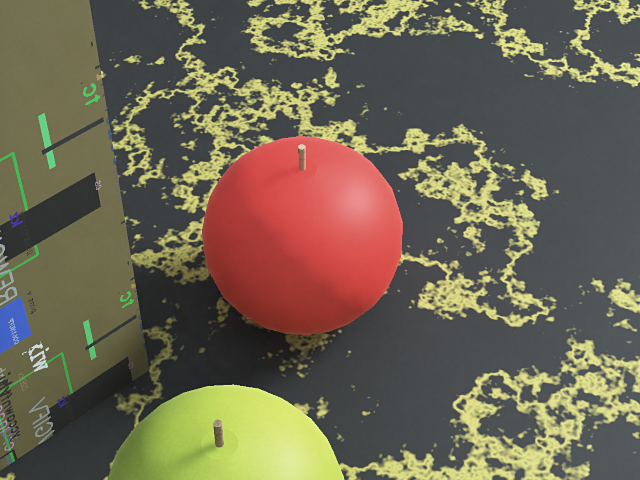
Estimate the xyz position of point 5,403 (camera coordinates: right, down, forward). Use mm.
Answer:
(-103, 53, 400)

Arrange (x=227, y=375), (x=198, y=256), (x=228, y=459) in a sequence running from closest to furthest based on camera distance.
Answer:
1. (x=228, y=459)
2. (x=227, y=375)
3. (x=198, y=256)

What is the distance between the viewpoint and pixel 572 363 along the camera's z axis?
45.2 cm

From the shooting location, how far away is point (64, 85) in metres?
0.34

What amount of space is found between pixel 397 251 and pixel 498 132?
0.12m

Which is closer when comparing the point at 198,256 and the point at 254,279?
the point at 254,279

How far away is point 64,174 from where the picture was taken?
14.14 inches

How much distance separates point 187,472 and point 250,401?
31mm

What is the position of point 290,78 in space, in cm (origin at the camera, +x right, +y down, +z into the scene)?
(-1.4, -7.4, 56.2)

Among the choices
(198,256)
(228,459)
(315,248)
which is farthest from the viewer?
(198,256)

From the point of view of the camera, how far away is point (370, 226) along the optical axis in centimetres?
42.2

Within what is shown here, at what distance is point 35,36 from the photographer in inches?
12.68

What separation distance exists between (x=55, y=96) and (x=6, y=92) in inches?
0.66

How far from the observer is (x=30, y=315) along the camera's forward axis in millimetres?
384

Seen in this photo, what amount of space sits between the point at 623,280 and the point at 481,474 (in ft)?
0.36

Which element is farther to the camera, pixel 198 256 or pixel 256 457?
pixel 198 256

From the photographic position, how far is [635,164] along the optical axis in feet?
1.72

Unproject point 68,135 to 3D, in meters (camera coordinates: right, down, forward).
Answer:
(-0.072, -0.030, 0.351)

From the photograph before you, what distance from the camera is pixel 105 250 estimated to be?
1.286 ft

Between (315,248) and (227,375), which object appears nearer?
(315,248)

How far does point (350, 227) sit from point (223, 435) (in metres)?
0.10

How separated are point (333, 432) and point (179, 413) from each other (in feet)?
0.28

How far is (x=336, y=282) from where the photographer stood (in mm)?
419
